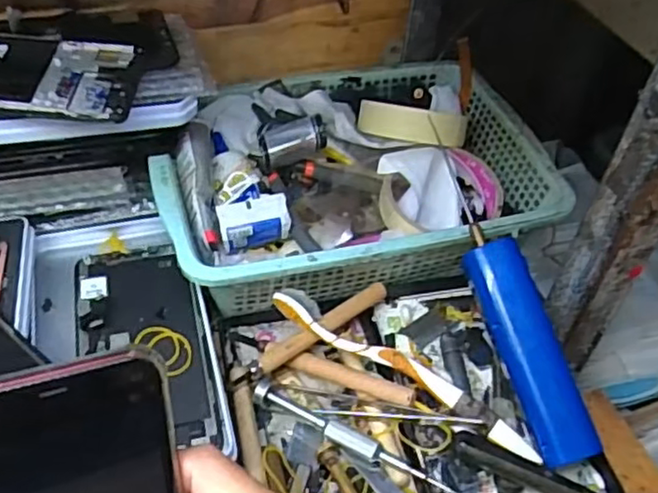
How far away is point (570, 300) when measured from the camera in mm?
389

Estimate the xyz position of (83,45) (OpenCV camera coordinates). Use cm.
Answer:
(-14.7, -12.1, 39.5)

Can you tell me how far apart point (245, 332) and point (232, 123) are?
162 mm

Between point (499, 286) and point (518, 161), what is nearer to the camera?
point (499, 286)

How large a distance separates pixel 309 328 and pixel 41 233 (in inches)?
7.59

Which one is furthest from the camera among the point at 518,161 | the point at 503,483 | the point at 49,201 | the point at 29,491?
the point at 518,161

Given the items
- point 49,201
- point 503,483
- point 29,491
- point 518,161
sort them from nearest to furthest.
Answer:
1. point 29,491
2. point 503,483
3. point 49,201
4. point 518,161

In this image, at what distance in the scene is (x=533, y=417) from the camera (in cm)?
37.5

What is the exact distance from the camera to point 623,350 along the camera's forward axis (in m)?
0.55

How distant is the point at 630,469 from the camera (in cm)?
39.0

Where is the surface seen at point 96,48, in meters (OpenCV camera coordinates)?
(-0.140, -0.119, 0.395)

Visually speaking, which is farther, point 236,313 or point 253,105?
point 253,105

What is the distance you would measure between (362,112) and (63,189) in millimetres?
221

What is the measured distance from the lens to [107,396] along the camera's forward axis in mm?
228

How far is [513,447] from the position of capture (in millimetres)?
372

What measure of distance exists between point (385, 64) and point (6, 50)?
28.2 centimetres

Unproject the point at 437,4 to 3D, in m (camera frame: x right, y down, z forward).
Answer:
(0.084, -0.187, 0.510)

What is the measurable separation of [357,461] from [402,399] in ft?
0.14

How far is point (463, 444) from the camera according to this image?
0.36 m

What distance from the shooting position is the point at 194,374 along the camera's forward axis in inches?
15.00

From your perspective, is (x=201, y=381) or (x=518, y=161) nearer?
(x=201, y=381)

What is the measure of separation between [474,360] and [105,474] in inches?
10.65

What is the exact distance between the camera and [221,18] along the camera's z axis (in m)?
0.47
